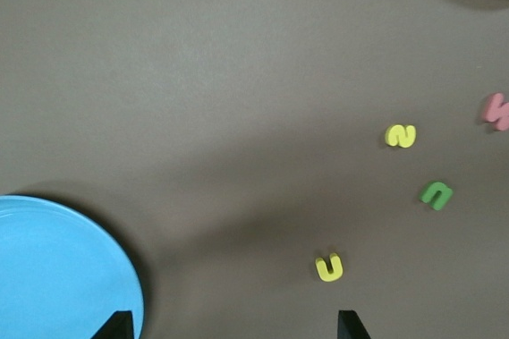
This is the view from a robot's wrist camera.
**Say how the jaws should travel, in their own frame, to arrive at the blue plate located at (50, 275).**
left by 0.177 meters, then down by 0.029 meters, then forward by 0.142 meters

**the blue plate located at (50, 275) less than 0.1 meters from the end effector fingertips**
no

